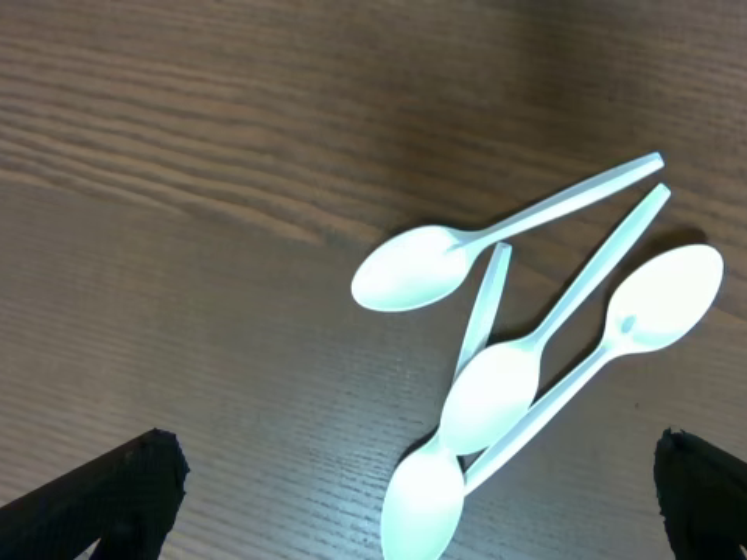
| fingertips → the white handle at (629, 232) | 20 centimeters |
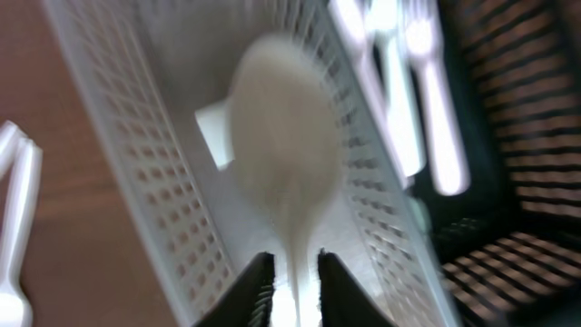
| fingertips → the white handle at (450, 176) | 19 centimeters |
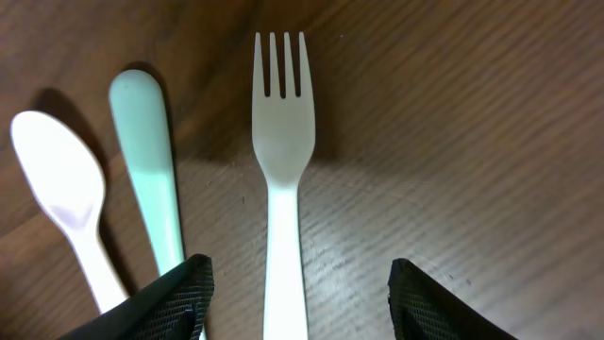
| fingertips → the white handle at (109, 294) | 11 centimeters |
